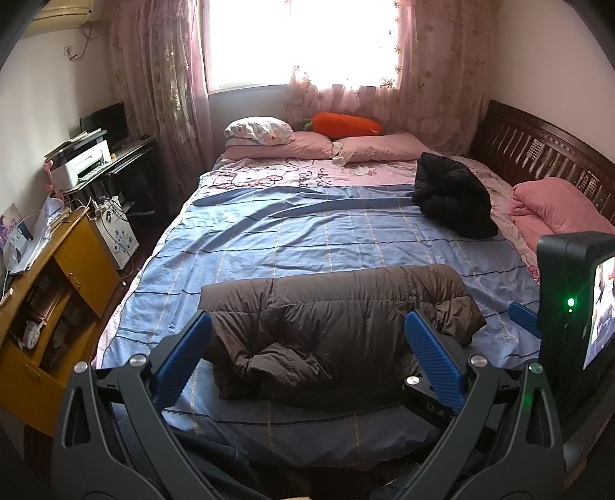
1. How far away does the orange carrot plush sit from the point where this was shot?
Looks like 141.7 centimeters.
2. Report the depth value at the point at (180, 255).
Roughly 67.6 centimeters from the viewpoint.
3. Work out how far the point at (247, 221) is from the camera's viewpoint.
Looks like 80.5 centimeters.
